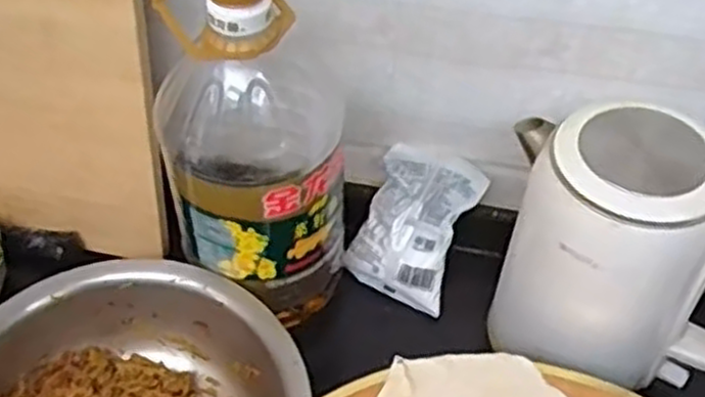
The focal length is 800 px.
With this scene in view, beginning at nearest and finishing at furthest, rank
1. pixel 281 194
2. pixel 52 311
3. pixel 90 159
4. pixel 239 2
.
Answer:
1. pixel 239 2
2. pixel 281 194
3. pixel 52 311
4. pixel 90 159

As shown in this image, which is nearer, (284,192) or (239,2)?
(239,2)

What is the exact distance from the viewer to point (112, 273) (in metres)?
0.718

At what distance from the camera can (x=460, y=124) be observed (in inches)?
31.23

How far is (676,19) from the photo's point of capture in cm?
64.3

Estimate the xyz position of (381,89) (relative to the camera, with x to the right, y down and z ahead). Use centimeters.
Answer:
(2.7, -10.3, 76.4)

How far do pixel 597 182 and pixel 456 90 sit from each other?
7.77 inches

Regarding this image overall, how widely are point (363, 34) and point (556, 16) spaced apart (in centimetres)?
16.1

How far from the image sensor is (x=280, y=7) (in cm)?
59.7

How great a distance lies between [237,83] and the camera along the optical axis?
614 mm

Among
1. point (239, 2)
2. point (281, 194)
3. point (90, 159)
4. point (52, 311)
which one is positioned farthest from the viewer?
point (90, 159)

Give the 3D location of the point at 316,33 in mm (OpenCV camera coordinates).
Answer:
(-32, -146, 707)

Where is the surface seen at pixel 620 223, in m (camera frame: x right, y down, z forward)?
(0.190, 0.018, 0.584)

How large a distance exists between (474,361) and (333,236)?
17.2 centimetres

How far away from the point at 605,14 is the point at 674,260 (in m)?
0.199

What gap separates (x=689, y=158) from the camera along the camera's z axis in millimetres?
597

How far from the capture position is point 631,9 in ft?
2.108

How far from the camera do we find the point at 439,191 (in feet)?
2.583

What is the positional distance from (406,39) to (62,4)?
301mm

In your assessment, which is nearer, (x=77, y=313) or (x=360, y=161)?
(x=77, y=313)

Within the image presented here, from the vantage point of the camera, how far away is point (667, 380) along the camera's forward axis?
740mm

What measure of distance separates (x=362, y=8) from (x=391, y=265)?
255mm

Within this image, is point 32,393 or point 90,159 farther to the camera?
point 90,159
